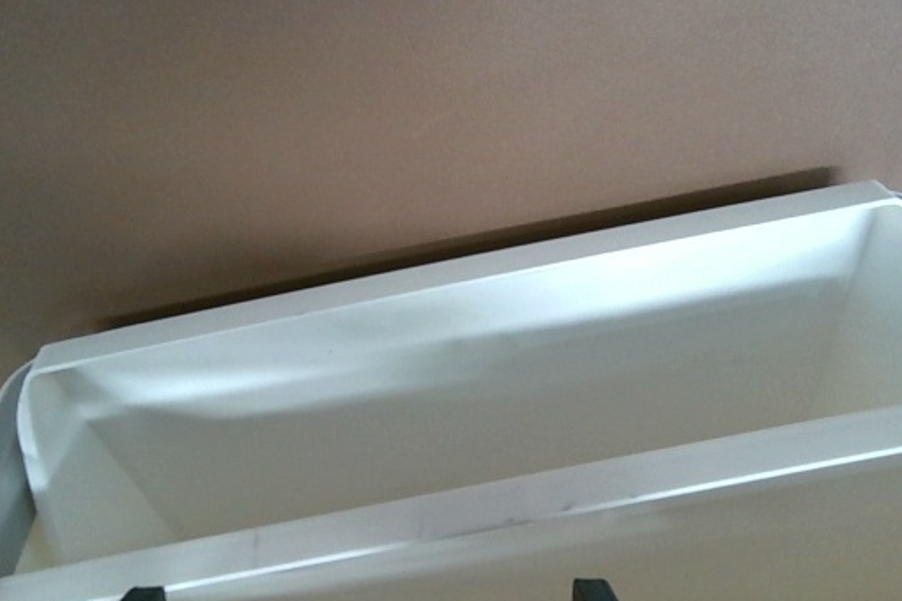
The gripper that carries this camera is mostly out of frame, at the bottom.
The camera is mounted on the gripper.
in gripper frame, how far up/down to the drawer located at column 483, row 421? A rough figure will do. up: 1 in
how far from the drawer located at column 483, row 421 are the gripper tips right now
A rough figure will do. about 3 in
